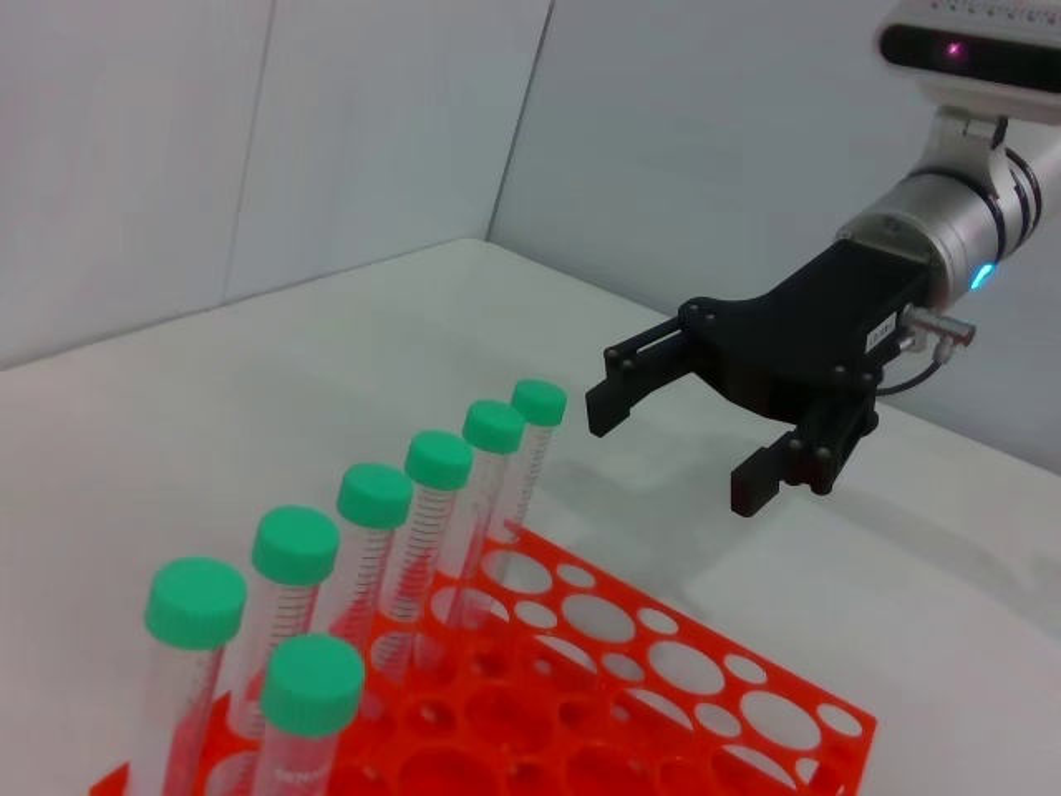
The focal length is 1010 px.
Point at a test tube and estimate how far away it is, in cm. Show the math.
Pixel: (315, 680)
Endpoints: (263, 712), (351, 721)
Size in the image = sqrt((351 - 263)^2 + (721 - 712)^2) = 88 px
Physical size ≈ 1.7 cm
Distance = focal length * physical size / size in the image = 1010 * 1.7 / 88 = 19.5 cm
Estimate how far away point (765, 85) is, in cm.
83.4
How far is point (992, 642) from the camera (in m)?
0.547
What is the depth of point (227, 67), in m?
0.549
